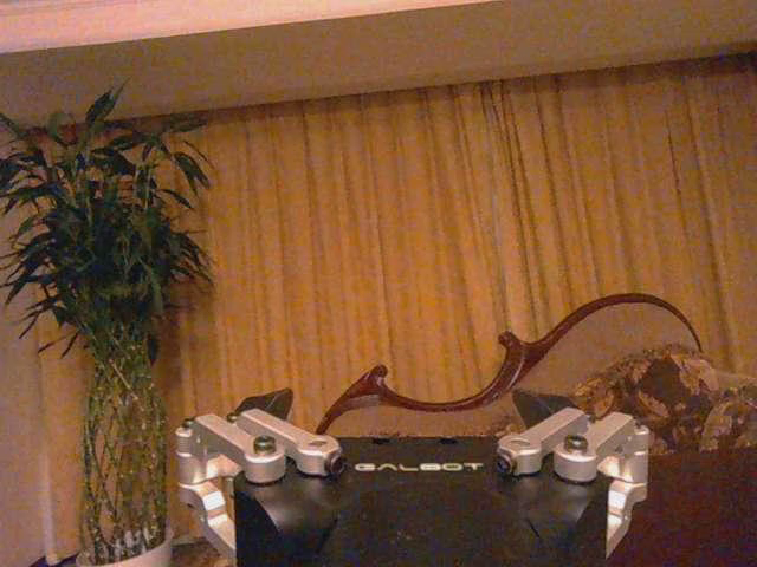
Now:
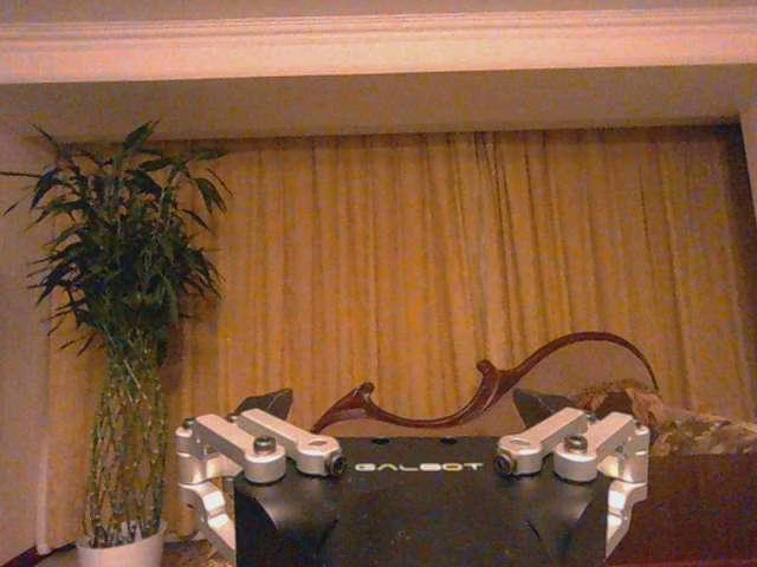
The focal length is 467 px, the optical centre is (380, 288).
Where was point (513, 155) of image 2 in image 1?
[524, 104]
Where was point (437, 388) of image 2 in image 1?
[455, 365]
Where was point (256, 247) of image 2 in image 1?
[249, 226]
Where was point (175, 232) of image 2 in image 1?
[155, 214]
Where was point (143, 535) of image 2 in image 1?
[148, 546]
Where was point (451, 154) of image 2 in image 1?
[455, 108]
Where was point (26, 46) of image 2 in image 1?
out of view
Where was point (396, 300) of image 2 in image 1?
[405, 274]
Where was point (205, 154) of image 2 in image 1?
[181, 125]
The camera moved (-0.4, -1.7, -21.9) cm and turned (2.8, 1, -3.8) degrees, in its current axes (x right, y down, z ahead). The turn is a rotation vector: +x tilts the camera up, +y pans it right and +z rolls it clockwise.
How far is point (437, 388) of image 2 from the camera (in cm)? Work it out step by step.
Same point in image 1: (455, 365)
Lens distortion: small
With the camera's turn undone = (455, 365) rotated by (-2.8, -1, 3.8) degrees = (441, 393)
Disparity in y = 393 − 388 = 5 px, too small to triangulate
Depth by eye ≈ 269.6 cm
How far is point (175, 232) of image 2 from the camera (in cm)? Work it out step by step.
Same point in image 1: (155, 214)
Lens distortion: small
With the camera's turn undone = (155, 214) rotated by (-2.8, -1, 3.8) degrees = (151, 222)
Disparity in x = 151 − 175 = -24 px
Pixels from centre = 151 − 380 = -229 px
Depth = (focal length × move right − pixels from centre × move ahead) / disparity = (467 × (-0.4) − (-229) × (-21.9)) / (-24) = (-186.8 − 5015.1) / (-24) = -5201.9 / (-24) = 216.7 cm
